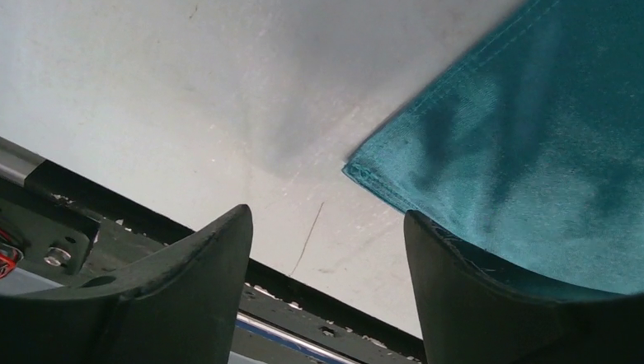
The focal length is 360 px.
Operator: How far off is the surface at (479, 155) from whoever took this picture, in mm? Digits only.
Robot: 139
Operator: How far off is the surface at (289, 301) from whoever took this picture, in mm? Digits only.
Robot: 249
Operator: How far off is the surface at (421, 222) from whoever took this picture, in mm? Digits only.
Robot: 126
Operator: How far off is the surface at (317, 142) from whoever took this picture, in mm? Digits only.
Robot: 147
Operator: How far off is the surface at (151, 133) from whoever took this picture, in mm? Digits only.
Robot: 158
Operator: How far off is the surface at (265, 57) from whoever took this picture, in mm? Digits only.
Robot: 124
